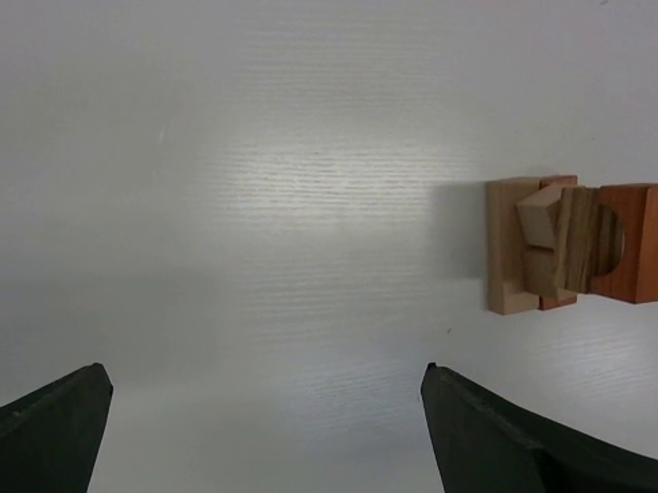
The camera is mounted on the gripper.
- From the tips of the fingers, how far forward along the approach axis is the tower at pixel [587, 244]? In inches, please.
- around 5.3 inches
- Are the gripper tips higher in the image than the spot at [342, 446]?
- yes
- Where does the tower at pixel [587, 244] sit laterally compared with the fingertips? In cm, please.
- right by 17.7 centimeters
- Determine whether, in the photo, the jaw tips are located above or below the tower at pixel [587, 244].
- below
